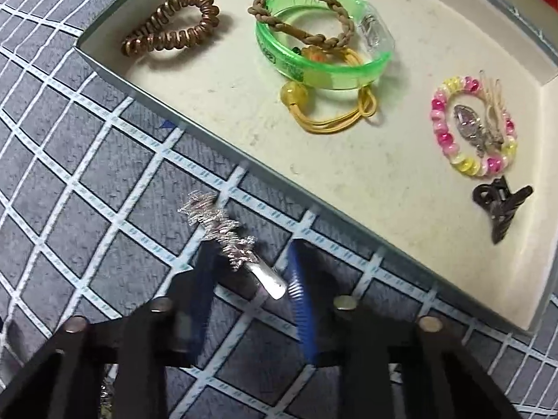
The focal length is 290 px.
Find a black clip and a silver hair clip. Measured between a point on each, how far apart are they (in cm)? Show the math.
Black clip: pixel (494, 196), depth ≈ 11.0 cm
Silver hair clip: pixel (220, 228), depth ≈ 12.8 cm
Gap across the image ≈ 14.0 cm
Depth gap = 12.8 − 11.0 = 1.8 cm
Total distance = √(gap across the image² + depth gap²) = √(14.0² + 1.8²) = 14.1 cm
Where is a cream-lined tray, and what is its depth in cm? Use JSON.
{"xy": [382, 175], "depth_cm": 12.9}
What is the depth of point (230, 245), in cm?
12.5
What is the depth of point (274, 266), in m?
0.124
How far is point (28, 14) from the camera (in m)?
0.187
